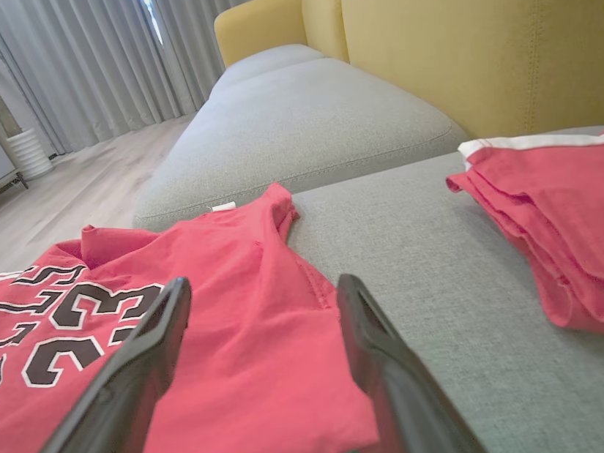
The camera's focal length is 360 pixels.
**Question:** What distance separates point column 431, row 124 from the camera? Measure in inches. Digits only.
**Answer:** 22.6

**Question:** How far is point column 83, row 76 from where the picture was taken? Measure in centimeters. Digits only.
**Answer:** 325.5

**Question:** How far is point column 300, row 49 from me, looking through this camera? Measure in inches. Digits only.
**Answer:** 75.6

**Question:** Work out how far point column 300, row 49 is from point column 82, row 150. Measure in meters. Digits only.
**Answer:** 2.605

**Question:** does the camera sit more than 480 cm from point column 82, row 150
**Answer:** No.

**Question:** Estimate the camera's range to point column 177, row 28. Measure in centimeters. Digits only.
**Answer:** 321.3

